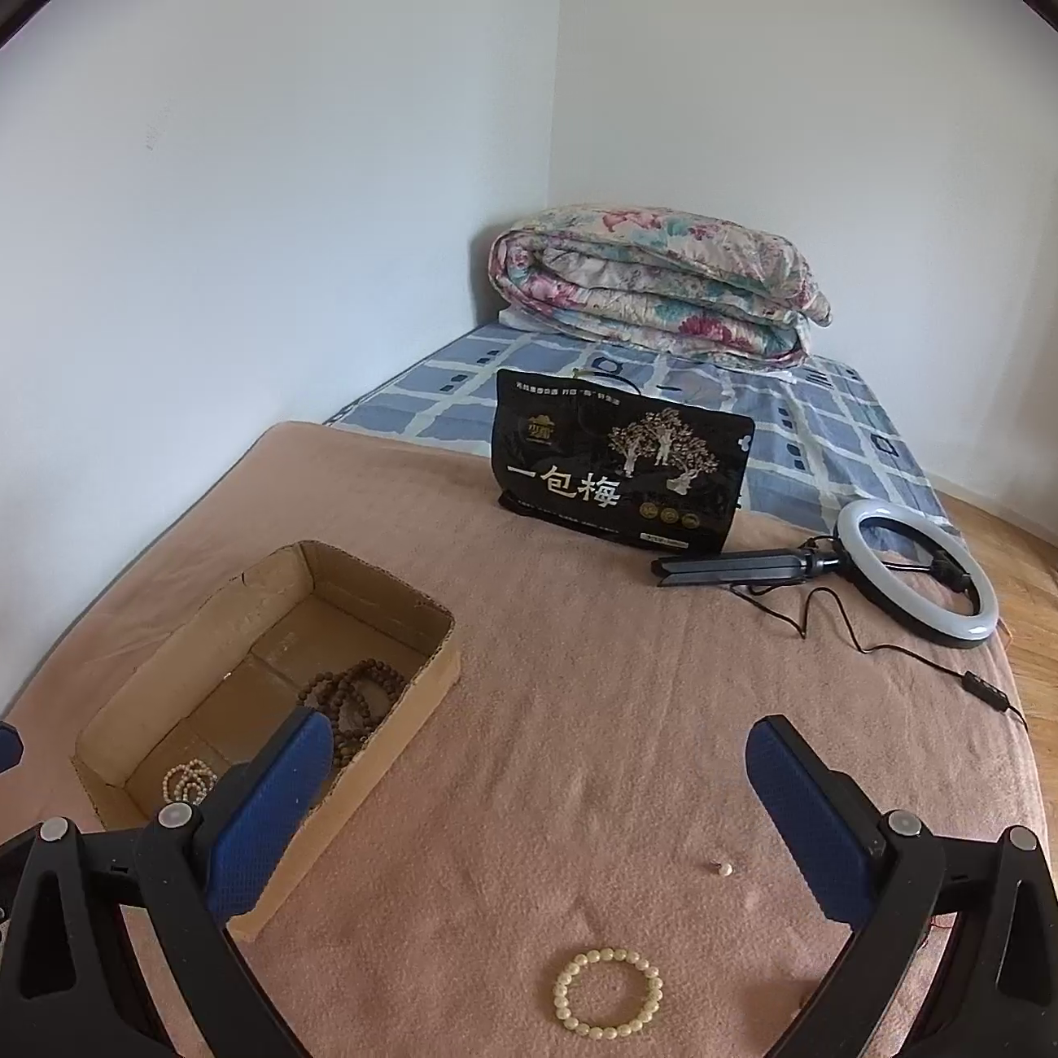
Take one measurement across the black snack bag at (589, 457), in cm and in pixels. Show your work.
Physical span: about 23.5 cm
Edges: (493, 435), (739, 492)
Apparent span = sqrt((739 - 493)^2 + (492 - 435)^2) = 253 px
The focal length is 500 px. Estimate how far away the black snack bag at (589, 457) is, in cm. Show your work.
Distance from the camera = focal length * physical span / apparent span = 500 * 23.5 / 253 = 46.4 cm
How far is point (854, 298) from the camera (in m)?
1.116
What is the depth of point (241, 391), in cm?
53.0
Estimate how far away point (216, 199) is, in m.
0.363
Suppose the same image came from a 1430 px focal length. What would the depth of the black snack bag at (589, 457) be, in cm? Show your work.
Distance from the camera = focal length * physical span / apparent span = 1430 * 23.5 / 253 = 132.8 cm
